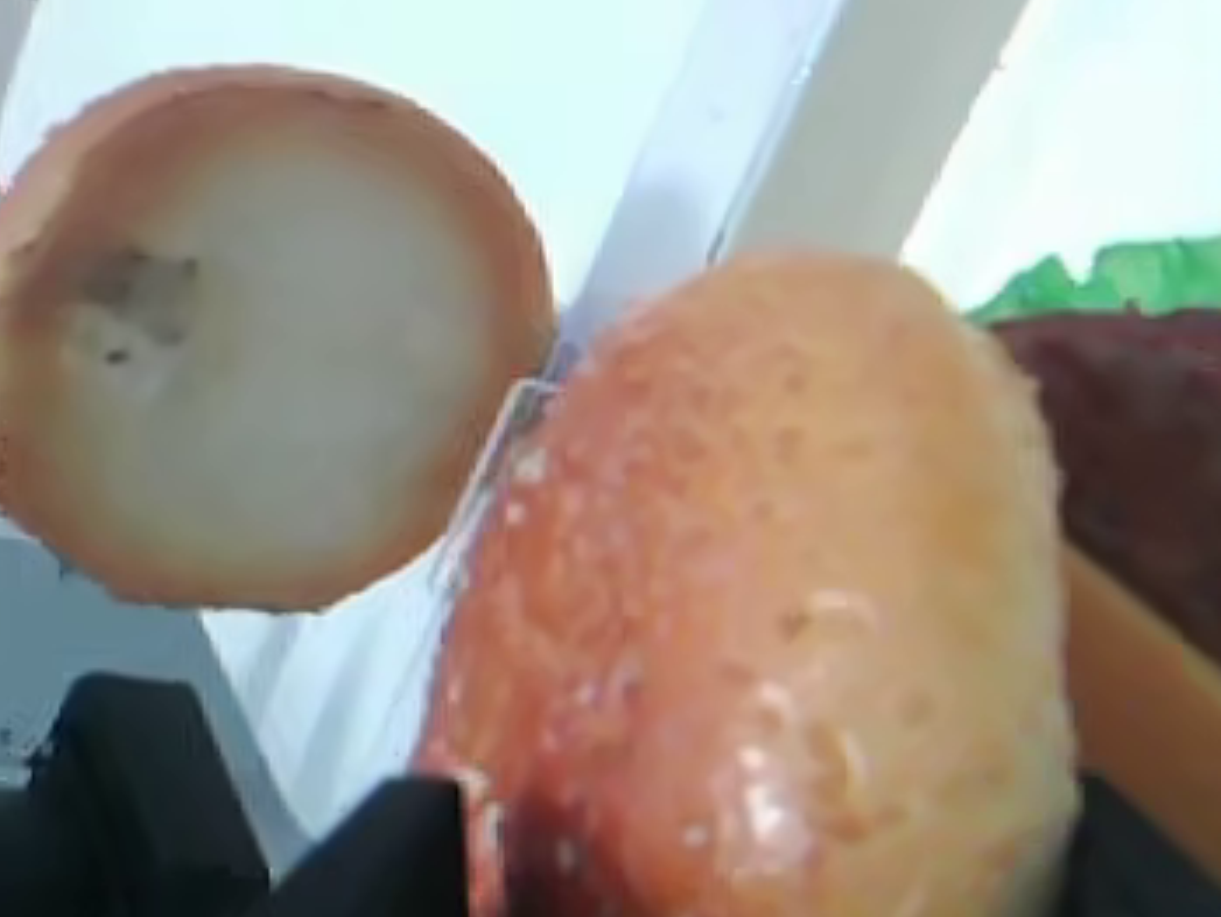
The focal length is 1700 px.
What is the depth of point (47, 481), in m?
0.267
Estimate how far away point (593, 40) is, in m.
0.332
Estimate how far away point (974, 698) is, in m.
0.099
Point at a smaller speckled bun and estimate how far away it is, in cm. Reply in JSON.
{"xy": [250, 316], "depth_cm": 27.0}
